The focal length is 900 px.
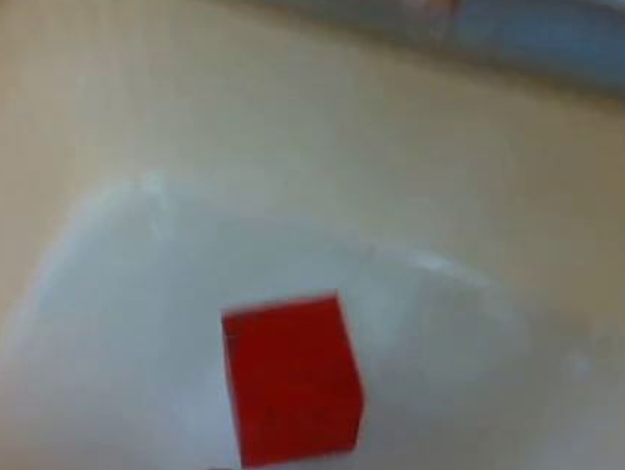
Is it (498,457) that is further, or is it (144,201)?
(144,201)

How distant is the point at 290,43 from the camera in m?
0.383

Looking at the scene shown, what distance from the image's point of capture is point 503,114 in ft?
1.225

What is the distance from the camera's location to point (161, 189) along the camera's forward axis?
1.573 ft

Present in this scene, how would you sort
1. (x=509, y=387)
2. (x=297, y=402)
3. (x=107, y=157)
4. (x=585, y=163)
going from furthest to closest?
(x=107, y=157)
(x=509, y=387)
(x=585, y=163)
(x=297, y=402)

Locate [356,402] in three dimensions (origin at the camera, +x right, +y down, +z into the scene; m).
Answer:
(0.017, 0.065, 0.346)

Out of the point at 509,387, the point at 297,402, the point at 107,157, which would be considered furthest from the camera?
the point at 107,157

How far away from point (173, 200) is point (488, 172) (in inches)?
6.68

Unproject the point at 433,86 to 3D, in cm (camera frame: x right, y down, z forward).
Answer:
(4.9, -6.1, 37.6)

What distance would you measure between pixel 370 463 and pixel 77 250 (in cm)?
18.3

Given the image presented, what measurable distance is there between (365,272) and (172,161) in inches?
4.56

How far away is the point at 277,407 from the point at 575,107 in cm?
16.5

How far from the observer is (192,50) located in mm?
402

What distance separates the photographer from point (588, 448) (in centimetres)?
40.6

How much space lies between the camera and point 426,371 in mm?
425

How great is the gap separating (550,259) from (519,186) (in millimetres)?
48

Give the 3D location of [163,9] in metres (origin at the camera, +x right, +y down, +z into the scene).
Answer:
(-0.063, -0.095, 0.388)

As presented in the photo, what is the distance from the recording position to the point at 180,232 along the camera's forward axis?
467 mm

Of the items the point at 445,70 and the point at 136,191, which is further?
the point at 136,191

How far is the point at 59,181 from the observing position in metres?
0.442

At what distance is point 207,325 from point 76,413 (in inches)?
2.92

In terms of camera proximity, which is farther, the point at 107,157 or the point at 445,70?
the point at 107,157

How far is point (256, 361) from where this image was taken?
0.349 m
